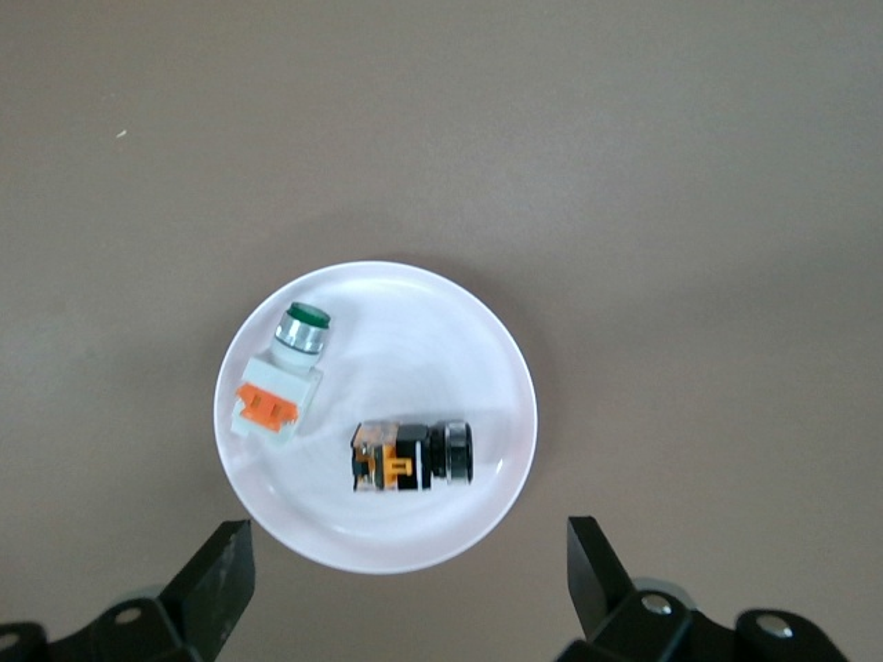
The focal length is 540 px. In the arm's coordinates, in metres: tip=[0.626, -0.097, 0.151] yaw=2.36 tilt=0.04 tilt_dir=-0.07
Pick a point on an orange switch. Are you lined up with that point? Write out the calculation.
Orange switch: pixel (410, 457)
Going straight down, the gripper lands at: (432, 395)
Gap right in the image ~ -0.010 m
Gap up in the image ~ -0.025 m
Image right, in the arm's axes = (cos(yaw), sin(yaw)) = (cos(2.36), sin(2.36)) = (-0.710, 0.704)
Image up, in the arm's axes = (-sin(yaw), cos(yaw)) = (-0.704, -0.710)
Move = gap right * image right + gap up * image up = -0.010 * (-0.710, 0.704) + (-0.025) * (-0.704, -0.710) = (0.025, 0.011) m
Goal = tip + move = (0.626, -0.097) + (0.025, 0.011) = (0.651, -0.086) m
Length of the move = sqrt(0.025**2 + 0.011**2) = 0.027 m
Lined up (within 0.02 m)? 0.027 >= 0.02, so no
